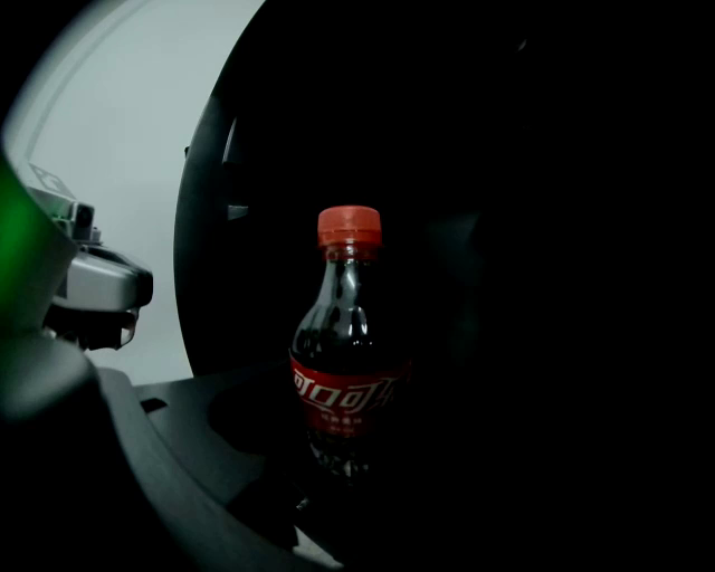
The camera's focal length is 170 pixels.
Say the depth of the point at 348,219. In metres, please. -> 0.07 m
